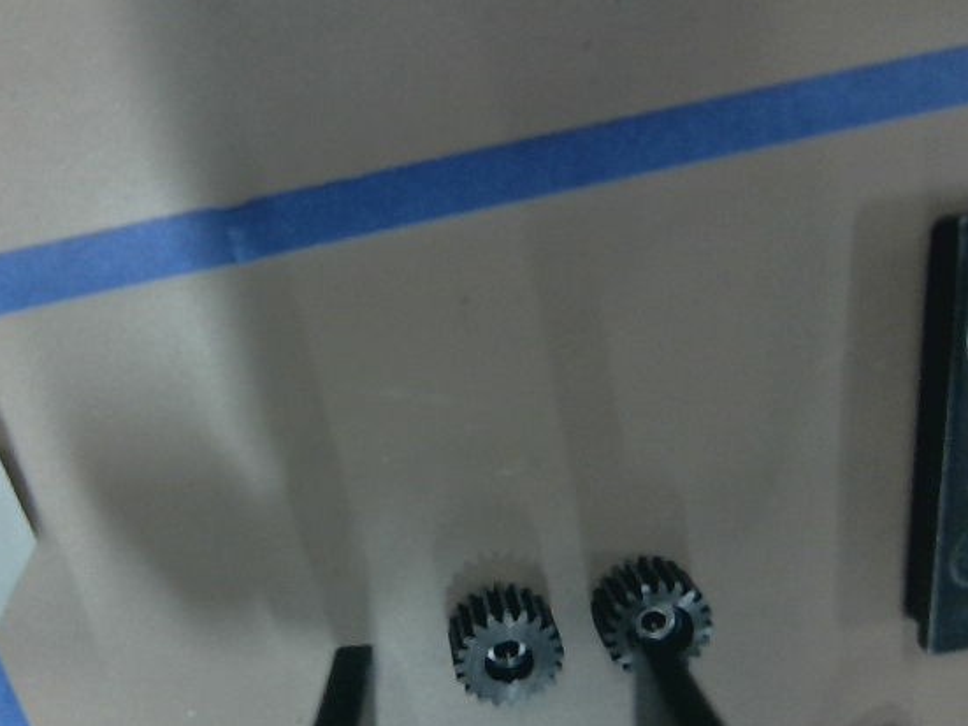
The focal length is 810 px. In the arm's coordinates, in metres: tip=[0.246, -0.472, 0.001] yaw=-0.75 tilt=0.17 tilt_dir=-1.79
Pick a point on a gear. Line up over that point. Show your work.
Gear: at (508, 653)
Where the gripper would land: (503, 689)
Error right in the picture ~ 0.000 m
Error up in the picture ~ 0.007 m
Picture right, in the arm's axes = (cos(yaw), sin(yaw)) = (cos(-0.75), sin(-0.75)) = (0.732, -0.682)
Picture up, in the arm's axes = (-sin(yaw), cos(yaw)) = (0.682, 0.732)
Move = error right * picture right + error up * picture up = 0.000 * (0.732, -0.682) + 0.007 * (0.682, 0.732) = (0.005, 0.005) m
Target = tip + move = (0.246, -0.472) + (0.005, 0.005) = (0.251, -0.467) m
Distance to move = sqrt(0.005**2 + 0.005**2) = 0.007 m
Already lined up (within 0.02 m)? 0.007 < 0.02, so yes
